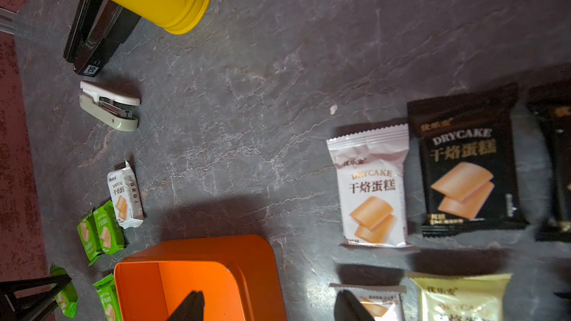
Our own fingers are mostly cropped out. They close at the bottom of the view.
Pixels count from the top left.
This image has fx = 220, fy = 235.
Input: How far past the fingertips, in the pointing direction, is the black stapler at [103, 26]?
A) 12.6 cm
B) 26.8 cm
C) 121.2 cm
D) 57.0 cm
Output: B
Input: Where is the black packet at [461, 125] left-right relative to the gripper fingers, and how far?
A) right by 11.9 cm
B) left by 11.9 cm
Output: A
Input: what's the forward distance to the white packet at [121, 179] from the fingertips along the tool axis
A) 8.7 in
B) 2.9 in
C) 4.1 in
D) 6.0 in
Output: A
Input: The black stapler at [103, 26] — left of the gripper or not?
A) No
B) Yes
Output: B
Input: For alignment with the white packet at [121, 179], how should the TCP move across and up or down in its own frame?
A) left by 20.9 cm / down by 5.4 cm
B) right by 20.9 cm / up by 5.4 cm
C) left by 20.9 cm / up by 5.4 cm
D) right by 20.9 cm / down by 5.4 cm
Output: A
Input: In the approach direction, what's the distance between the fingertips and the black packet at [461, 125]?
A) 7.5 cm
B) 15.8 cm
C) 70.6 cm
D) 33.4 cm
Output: A
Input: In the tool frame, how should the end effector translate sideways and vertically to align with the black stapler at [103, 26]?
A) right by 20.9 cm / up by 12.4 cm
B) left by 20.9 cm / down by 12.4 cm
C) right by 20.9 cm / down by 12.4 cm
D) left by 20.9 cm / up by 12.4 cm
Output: D
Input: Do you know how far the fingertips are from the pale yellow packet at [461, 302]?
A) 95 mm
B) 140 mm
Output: B
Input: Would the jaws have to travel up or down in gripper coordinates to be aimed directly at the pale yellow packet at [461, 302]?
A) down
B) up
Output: A
